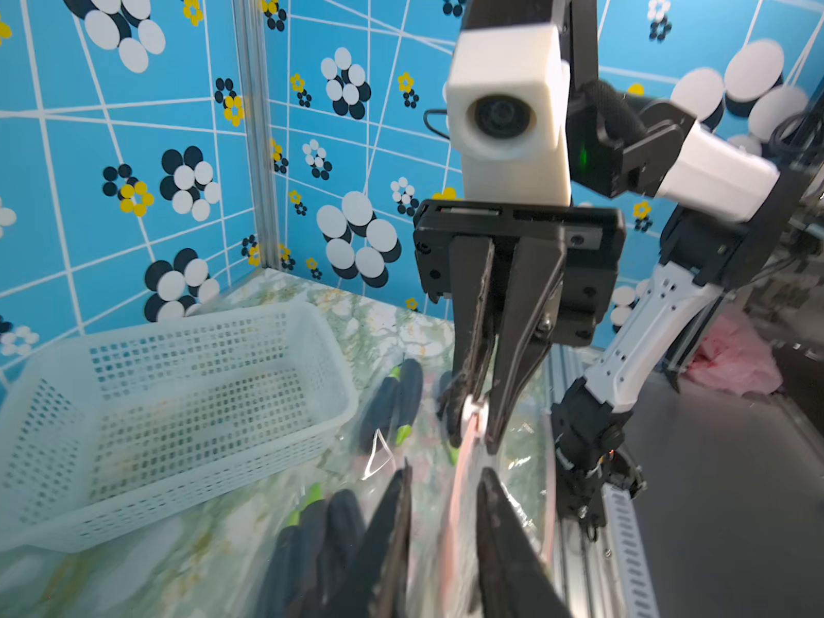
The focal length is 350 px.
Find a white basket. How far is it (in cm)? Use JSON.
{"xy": [149, 417], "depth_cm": 50.7}
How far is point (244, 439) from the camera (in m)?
0.509
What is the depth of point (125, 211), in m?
0.559
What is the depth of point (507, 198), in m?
0.169
